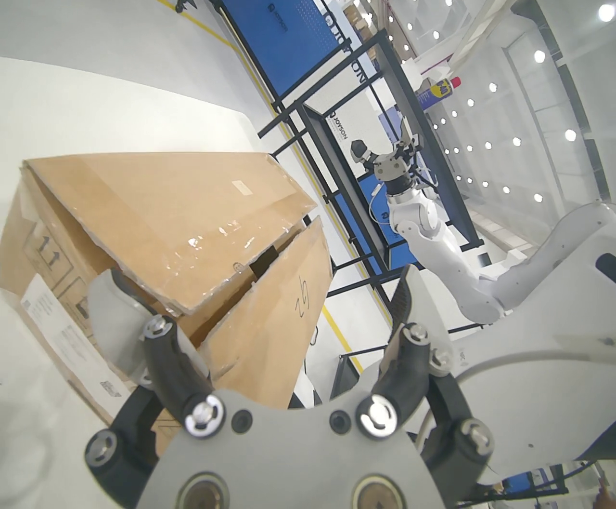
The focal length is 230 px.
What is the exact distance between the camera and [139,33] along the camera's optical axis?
1373mm

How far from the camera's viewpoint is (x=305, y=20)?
2465mm

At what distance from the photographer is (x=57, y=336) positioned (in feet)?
0.535

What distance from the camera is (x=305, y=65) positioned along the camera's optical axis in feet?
8.756

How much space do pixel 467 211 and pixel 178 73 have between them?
202.6 centimetres

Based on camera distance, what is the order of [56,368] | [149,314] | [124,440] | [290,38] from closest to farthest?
[124,440], [149,314], [56,368], [290,38]

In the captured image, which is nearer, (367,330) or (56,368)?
(56,368)

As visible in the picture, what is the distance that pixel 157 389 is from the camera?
0.224ft

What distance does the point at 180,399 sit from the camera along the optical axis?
0.065m

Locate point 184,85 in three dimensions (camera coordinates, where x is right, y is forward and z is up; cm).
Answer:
(-79.6, 159.4, 124.9)

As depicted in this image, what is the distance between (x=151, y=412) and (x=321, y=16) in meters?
3.632

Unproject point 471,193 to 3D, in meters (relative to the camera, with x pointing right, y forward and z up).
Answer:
(4.027, 5.048, 1.490)

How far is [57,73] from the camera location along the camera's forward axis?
27.9cm

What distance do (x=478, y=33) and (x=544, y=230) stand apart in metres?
3.882

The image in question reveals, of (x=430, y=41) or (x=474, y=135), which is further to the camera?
(x=474, y=135)

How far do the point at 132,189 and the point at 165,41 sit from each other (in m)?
2.309

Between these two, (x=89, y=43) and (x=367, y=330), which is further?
(x=367, y=330)

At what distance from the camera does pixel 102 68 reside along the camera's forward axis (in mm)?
1068

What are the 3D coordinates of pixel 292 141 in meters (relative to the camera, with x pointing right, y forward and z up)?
(-0.011, 1.250, 0.639)

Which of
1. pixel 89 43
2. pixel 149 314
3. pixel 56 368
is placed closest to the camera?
pixel 149 314

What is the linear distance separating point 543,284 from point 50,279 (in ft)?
1.919

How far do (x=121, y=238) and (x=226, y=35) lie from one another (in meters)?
3.698

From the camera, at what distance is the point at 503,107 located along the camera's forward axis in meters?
4.138
